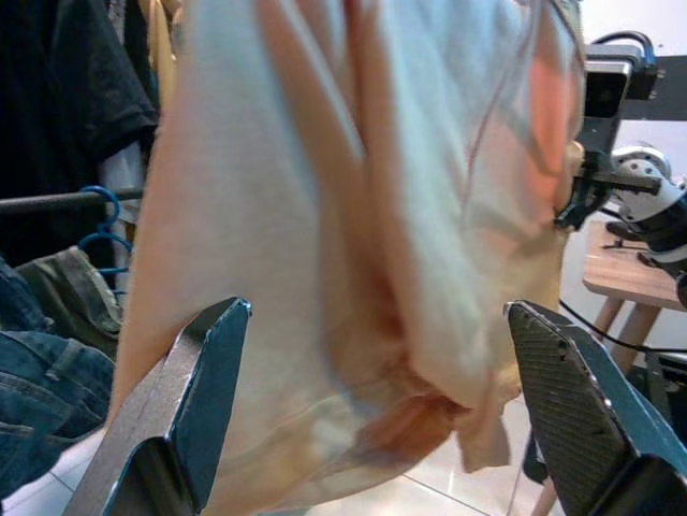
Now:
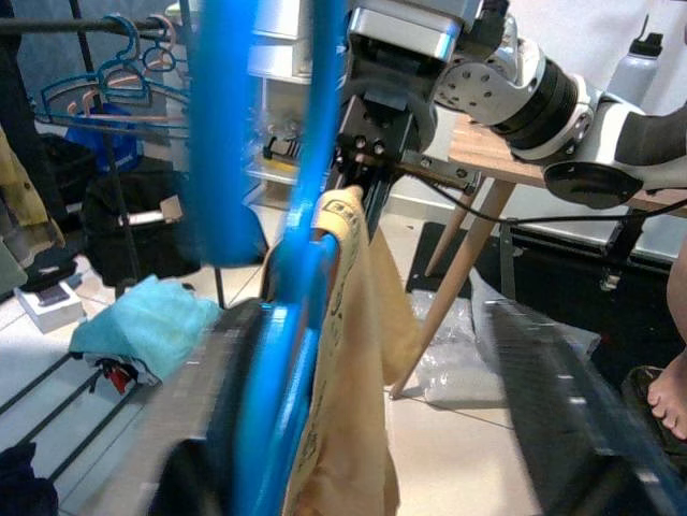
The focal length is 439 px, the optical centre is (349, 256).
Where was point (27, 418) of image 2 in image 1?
hidden
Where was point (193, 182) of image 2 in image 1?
moved
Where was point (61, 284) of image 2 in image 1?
hidden
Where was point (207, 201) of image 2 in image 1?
moved
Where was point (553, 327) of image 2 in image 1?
on the gripper
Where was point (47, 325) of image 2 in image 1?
hidden
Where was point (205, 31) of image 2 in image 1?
moved
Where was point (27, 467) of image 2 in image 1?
out of view
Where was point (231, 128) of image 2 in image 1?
moved
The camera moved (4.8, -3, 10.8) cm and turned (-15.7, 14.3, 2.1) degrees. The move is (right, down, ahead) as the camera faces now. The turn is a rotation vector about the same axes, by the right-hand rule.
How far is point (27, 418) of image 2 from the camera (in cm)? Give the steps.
In image 1: hidden, so can't triangulate
Depth ≈ 93.3 cm
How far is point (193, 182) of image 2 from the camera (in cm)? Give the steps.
In image 1: it moved, so can't triangulate
Depth ≈ 7.0 cm
